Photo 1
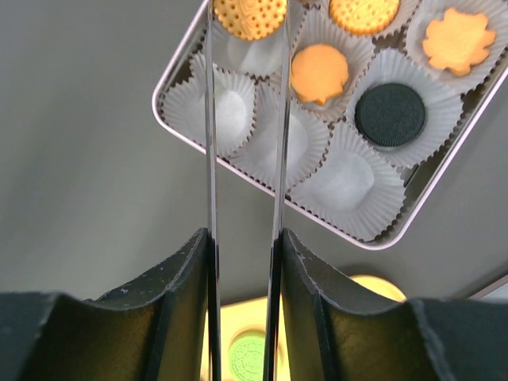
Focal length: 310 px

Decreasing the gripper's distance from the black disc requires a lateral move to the right.
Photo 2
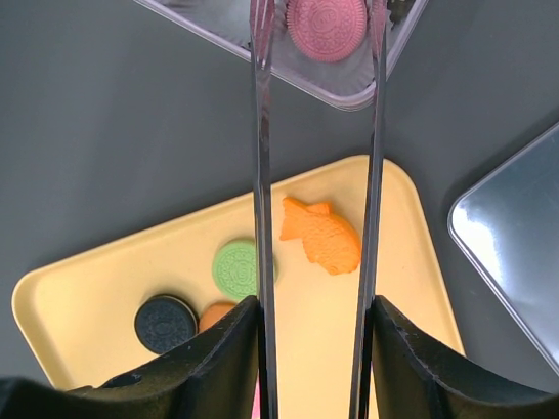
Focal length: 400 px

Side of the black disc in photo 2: left.
